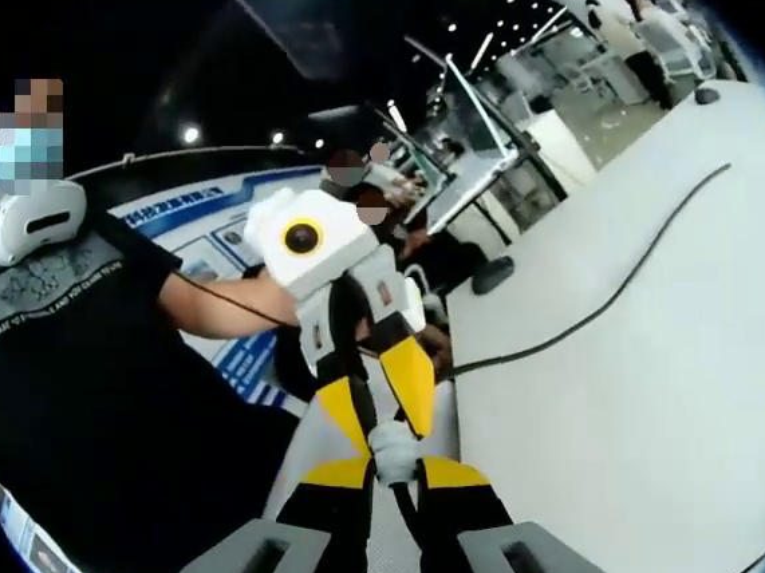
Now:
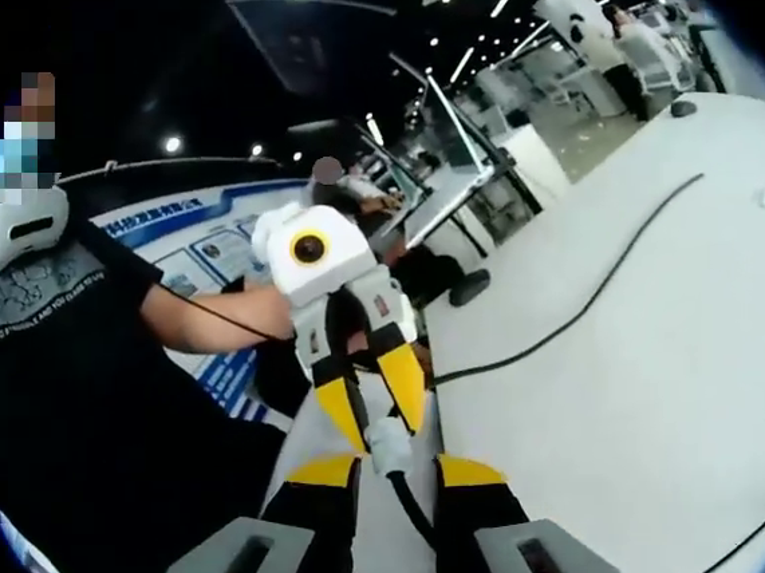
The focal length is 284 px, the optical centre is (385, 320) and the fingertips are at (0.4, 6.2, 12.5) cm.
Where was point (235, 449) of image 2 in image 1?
[251, 436]
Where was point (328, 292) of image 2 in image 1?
[331, 280]
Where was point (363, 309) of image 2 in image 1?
[366, 298]
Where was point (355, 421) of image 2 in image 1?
[359, 423]
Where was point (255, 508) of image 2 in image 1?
[263, 496]
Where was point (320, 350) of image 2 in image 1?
[324, 345]
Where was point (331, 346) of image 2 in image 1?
[335, 340]
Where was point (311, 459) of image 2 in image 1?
[327, 460]
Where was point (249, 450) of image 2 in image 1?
[265, 437]
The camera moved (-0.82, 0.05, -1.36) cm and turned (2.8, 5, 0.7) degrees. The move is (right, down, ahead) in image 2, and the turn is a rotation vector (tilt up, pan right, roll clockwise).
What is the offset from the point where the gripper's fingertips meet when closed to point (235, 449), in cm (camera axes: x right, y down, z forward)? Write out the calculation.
In image 1: (251, 436)
Lens distortion: too large to triangulate
Depth by eye ≈ 26.3 cm
Right of the camera ≈ -16.9 cm
Down from the camera ≈ 14.5 cm
Offset = (right, down, depth) − fingertips = (-16.9, 14.5, 26.3) − (0.4, 6.2, 12.5) = (-17.3, 8.3, 13.8) cm
Is that point where the fingertips would close? no
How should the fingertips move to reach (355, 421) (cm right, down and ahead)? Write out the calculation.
In image 1: (359, 423)
Lens distortion: small
With the camera's turn undone = (359, 423) rotated by (-2.8, -5, -0.7) degrees = (334, 441)
Shift in x = 334 − 355 = -21 px
Pixels from centre = 334 − 385 = -51 px
Depth = (focal length × move right − pixels from centre × move ahead) ÷ shift = (284 × (-0.82) − (-51) × (-1.36)) ÷ (-21) = (-232.88 − 69.36) ÷ (-21) = -302.24 ÷ (-21) = 14.4 cm
Right of the camera ≈ -1.6 cm
Down from the camera ≈ 5.4 cm
Offset = (right, down, depth) − fingertips = (-1.6, 5.4, 14.4) − (0.4, 6.2, 12.5) = (-2.0, -0.8, 1.9) cm
Is that point where the fingertips would close? no
